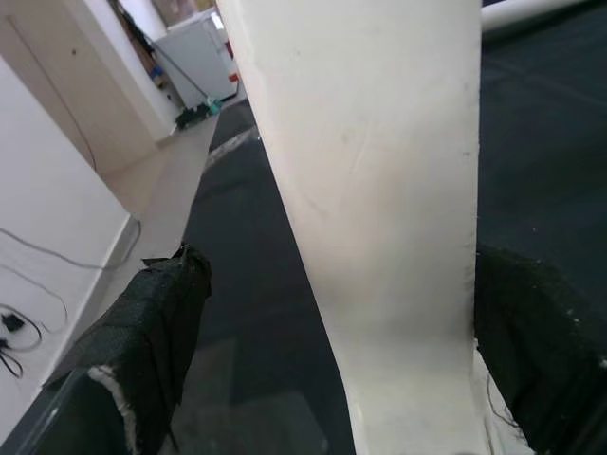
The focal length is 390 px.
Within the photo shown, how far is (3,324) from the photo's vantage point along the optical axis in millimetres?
1146

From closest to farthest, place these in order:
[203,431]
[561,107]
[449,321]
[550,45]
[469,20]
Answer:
1. [469,20]
2. [449,321]
3. [203,431]
4. [561,107]
5. [550,45]

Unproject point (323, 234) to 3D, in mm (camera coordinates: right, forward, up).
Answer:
(4, 76, -1)

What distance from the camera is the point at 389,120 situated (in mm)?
64

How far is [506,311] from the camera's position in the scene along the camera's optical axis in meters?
0.073

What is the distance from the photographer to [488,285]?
0.256 ft

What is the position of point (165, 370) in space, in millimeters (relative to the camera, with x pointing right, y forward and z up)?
(-26, 70, -26)

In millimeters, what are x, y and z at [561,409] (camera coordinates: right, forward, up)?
(41, 61, -30)

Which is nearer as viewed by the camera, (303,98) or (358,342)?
(303,98)

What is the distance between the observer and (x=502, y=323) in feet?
0.243

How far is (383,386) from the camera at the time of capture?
100 mm

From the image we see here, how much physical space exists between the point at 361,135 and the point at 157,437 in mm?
64

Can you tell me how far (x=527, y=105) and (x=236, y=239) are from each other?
26.2 cm

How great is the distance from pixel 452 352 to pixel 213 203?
1.068ft

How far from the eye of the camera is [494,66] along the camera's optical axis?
1.277 ft

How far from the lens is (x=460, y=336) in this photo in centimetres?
8.7

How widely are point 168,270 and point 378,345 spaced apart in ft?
0.168

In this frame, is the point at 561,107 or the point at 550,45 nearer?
the point at 561,107

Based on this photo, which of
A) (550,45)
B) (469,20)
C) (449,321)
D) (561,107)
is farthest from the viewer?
(550,45)

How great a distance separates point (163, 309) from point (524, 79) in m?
0.387

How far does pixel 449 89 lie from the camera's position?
0.062 meters

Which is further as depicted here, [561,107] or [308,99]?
[561,107]

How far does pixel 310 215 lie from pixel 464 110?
3.3 cm
